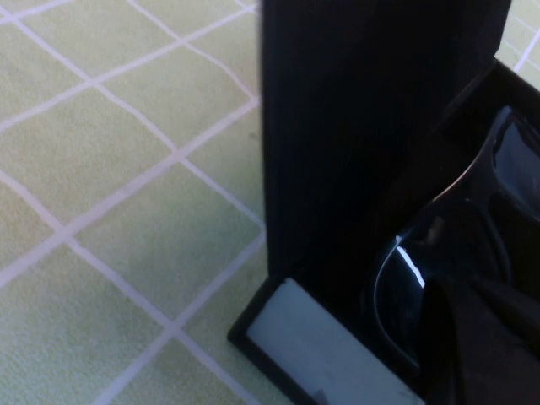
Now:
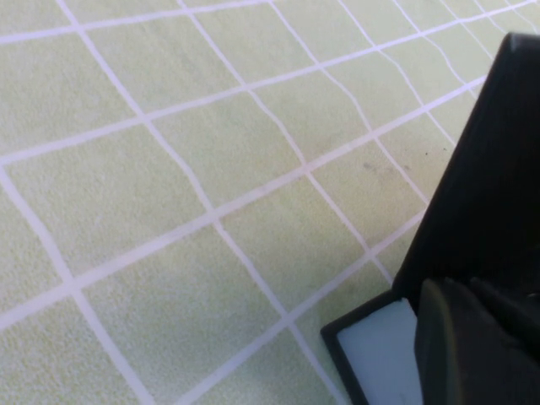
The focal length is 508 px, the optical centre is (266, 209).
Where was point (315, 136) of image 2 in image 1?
[184, 117]
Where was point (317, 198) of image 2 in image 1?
[196, 184]
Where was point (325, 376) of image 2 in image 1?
[228, 380]
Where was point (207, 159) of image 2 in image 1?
[50, 173]
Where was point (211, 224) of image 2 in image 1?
[63, 244]
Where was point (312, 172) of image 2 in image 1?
[187, 157]
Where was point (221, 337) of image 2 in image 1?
[89, 370]
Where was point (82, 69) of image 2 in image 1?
out of view
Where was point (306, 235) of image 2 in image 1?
[187, 228]
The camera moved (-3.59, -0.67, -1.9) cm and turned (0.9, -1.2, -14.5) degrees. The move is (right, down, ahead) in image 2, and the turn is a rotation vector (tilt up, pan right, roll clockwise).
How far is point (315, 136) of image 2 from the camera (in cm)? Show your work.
Same point in image 1: (184, 117)
Lens distortion: small
Corrected for the turn = (184, 117) rotated by (-0.9, 1.2, 14.5) degrees = (219, 109)
Shift in x = 219 - 315 = -96 px
Pixels from centre = 219 - 266 = -47 px
Depth = (focal length × move right - pixels from centre × move ahead) / shift = (508 × (-3.59) - (-47) × (-1.9)) / (-96) = (-1823.72 - 89.3) / (-96) = -1913.02 / (-96) = 19.9 cm
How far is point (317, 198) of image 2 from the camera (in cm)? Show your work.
Same point in image 1: (196, 184)
Lens distortion: small
Corrected for the turn = (196, 184) rotated by (-0.9, 1.2, 14.5) degrees = (214, 177)
Shift in x = 214 - 317 = -103 px
Pixels from centre = 214 - 266 = -52 px
Depth = (focal length × move right - pixels from centre × move ahead) / shift = (508 × (-3.59) - (-52) × (-1.9)) / (-103) = (-1823.72 - 98.8) / (-103) = -1922.52 / (-103) = 18.7 cm
